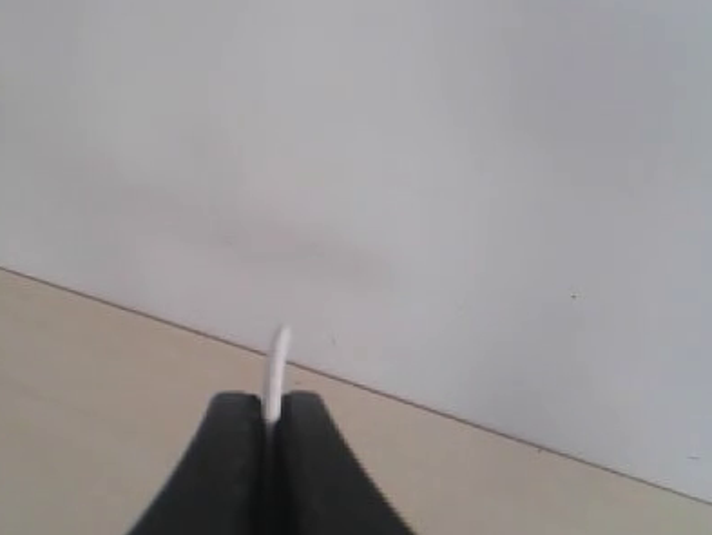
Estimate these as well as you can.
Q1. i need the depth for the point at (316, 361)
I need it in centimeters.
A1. approximately 69 cm

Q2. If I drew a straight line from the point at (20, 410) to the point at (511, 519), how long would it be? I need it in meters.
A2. approximately 0.37 m

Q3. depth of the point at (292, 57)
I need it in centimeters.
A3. approximately 47 cm

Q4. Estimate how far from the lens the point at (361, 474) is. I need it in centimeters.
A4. approximately 10 cm

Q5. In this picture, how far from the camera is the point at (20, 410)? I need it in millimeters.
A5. approximately 684 mm

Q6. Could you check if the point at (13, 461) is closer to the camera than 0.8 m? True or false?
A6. true

